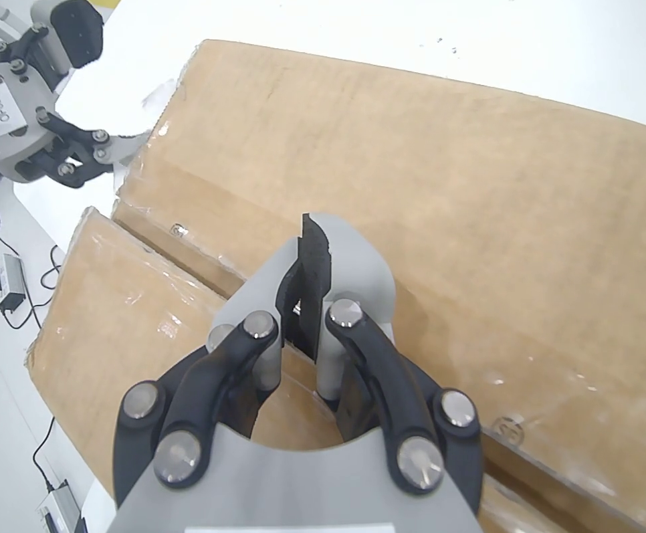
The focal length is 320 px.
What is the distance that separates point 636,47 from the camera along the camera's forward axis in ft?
0.802

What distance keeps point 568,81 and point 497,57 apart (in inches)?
2.59

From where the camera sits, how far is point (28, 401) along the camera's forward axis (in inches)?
48.90

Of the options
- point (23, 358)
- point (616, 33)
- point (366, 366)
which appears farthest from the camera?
point (23, 358)

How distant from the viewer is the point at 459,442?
67 millimetres

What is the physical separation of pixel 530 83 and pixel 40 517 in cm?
181.1

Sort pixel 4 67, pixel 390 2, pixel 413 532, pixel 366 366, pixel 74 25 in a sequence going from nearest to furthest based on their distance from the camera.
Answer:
pixel 413 532
pixel 366 366
pixel 4 67
pixel 74 25
pixel 390 2

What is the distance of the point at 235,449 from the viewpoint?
2.45 inches

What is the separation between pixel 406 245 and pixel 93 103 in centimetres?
61.6

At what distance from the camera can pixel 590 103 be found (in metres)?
0.253

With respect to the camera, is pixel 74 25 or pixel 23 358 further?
pixel 23 358

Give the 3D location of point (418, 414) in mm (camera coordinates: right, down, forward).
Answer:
(19, 30, 68)

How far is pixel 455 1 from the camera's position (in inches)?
12.13

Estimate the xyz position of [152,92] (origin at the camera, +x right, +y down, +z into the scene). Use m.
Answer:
(-0.257, -0.259, 0.445)

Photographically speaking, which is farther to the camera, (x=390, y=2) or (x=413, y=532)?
(x=390, y=2)

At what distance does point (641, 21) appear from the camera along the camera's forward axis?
24.5cm

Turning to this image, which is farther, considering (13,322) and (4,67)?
(13,322)

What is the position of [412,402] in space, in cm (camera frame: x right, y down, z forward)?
(1.8, 2.8, 6.9)

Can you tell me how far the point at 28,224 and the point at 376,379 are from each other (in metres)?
2.024

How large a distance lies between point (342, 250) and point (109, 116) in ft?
1.846

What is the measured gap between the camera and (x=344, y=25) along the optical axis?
351mm

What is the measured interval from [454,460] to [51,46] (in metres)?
0.330

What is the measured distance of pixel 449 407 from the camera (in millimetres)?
72
